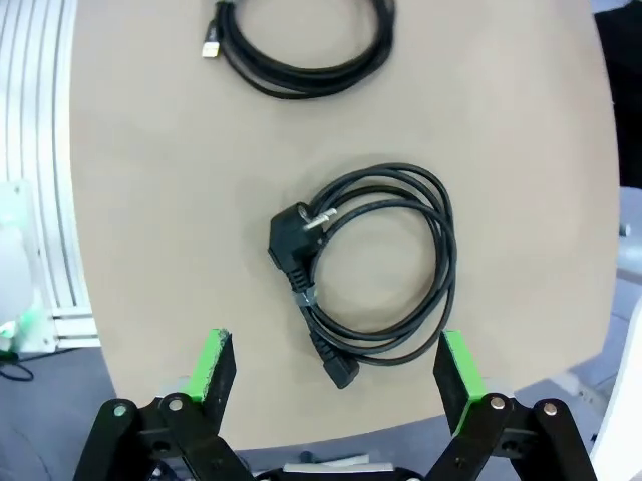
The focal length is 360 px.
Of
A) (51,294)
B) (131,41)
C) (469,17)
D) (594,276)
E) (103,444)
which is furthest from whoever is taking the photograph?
(51,294)

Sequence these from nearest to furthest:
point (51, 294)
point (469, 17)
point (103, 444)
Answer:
point (103, 444), point (469, 17), point (51, 294)

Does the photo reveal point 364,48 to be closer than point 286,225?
No

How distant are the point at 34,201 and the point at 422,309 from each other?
0.489 m

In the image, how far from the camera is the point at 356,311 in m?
0.312

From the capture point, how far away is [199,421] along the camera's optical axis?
0.292ft

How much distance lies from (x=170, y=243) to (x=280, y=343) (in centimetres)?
12.6

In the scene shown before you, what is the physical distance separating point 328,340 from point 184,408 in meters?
0.200

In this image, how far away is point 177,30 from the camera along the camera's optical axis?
9.76 inches

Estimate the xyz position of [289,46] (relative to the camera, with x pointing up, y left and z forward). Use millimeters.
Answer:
(167, 28, 266)

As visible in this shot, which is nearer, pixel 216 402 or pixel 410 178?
pixel 216 402

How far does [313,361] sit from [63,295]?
354 millimetres

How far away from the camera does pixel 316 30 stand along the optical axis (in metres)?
0.267

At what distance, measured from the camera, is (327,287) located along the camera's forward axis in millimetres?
304

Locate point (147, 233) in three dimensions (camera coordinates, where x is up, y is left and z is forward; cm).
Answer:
(1.3, 14.2, 27.2)

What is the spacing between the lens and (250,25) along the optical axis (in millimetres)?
258

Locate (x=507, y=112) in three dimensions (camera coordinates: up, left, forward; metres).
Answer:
(0.134, -0.179, 0.307)

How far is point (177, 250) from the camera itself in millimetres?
278

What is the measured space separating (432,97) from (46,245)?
491 millimetres

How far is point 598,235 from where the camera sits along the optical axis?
13.88 inches

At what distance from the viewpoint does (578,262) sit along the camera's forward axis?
35.1 cm

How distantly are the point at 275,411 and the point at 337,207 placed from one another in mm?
195

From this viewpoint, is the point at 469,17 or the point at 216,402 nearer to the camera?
the point at 216,402
